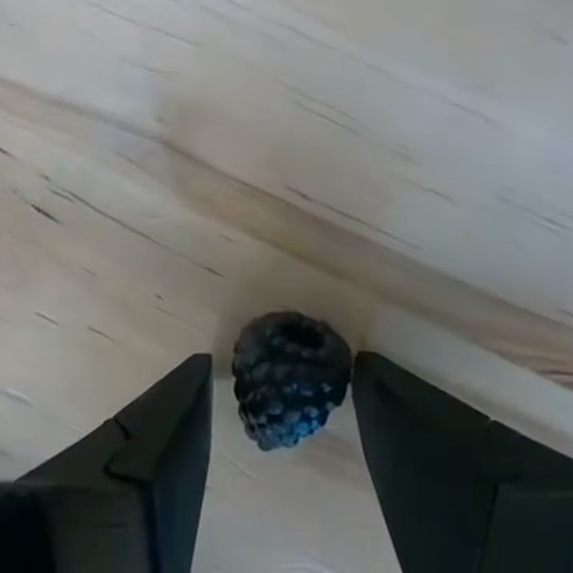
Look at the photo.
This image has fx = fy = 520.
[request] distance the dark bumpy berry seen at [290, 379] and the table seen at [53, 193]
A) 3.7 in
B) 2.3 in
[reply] B) 2.3 in
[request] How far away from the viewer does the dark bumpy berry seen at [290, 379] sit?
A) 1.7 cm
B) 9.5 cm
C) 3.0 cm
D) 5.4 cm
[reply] B) 9.5 cm
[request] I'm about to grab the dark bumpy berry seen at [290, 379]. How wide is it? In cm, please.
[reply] 2.3 cm
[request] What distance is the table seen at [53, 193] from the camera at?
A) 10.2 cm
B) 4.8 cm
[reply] A) 10.2 cm
